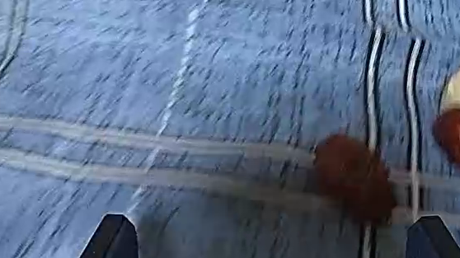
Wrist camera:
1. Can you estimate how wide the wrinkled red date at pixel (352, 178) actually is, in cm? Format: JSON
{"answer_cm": 2.1}
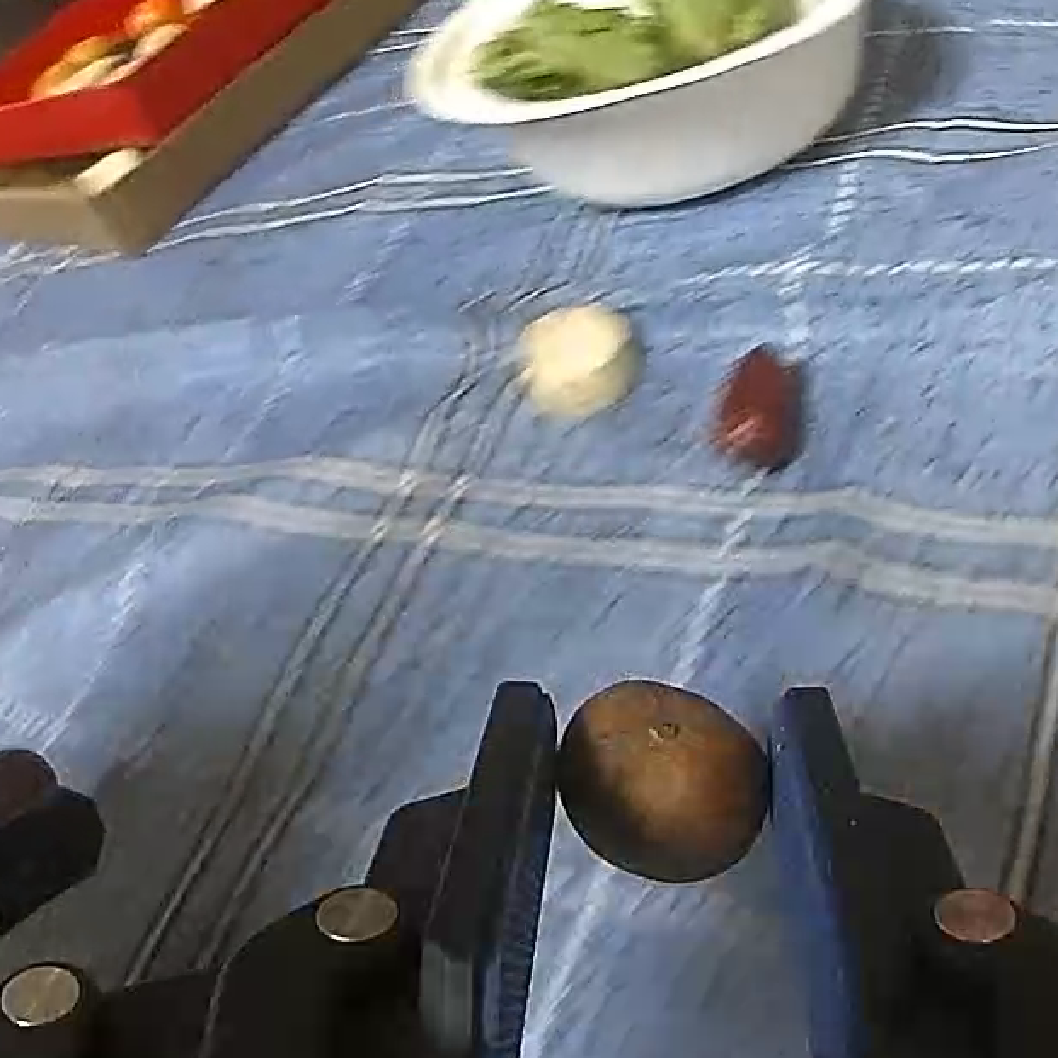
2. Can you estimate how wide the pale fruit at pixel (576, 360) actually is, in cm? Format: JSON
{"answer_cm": 2.9}
